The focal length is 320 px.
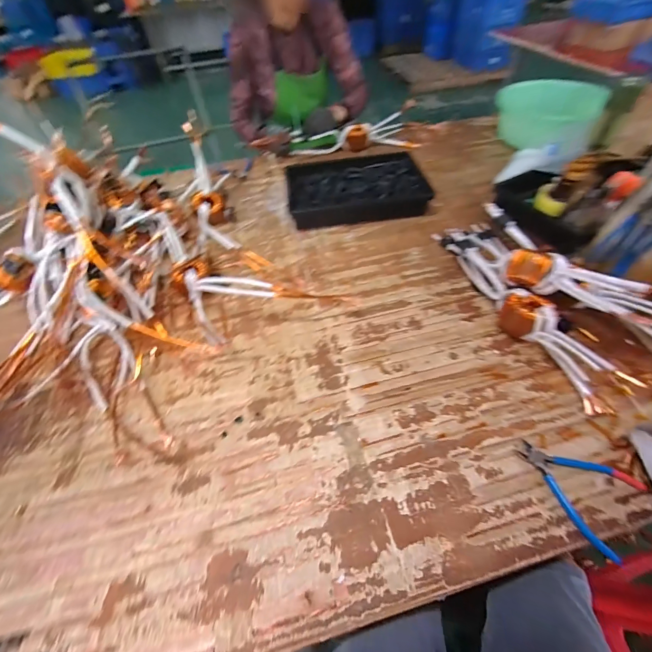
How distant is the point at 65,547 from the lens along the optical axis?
42.2 cm

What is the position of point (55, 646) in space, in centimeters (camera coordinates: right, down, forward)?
(-30.8, 36.4, 36.1)

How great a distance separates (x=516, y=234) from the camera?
0.668 meters

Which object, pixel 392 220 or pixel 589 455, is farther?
pixel 392 220

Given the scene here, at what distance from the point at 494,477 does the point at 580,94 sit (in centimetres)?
109.4

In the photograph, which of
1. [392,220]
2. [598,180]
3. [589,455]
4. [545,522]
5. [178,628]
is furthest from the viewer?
[392,220]

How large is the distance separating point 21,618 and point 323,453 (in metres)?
0.403

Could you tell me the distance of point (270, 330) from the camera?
634mm

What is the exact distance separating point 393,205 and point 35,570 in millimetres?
941

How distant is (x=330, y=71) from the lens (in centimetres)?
121.3

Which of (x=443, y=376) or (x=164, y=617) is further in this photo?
(x=443, y=376)

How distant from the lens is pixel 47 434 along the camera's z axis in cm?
52.7

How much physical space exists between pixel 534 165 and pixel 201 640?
1168 mm

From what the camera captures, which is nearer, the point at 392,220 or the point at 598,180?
the point at 598,180

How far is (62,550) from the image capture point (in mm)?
420

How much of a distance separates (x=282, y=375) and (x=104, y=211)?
1.933ft

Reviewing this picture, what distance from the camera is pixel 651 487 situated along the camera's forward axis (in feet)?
1.403

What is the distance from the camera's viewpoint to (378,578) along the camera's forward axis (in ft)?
1.260

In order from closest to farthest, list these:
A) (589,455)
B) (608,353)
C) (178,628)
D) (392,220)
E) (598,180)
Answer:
1. (178,628)
2. (589,455)
3. (608,353)
4. (598,180)
5. (392,220)

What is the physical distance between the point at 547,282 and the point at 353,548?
52.1 cm

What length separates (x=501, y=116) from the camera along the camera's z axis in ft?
3.548

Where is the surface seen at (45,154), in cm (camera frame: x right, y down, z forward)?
(-57.3, -35.0, 64.8)

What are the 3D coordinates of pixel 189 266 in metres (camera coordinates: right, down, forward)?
(-0.288, -0.125, 0.669)
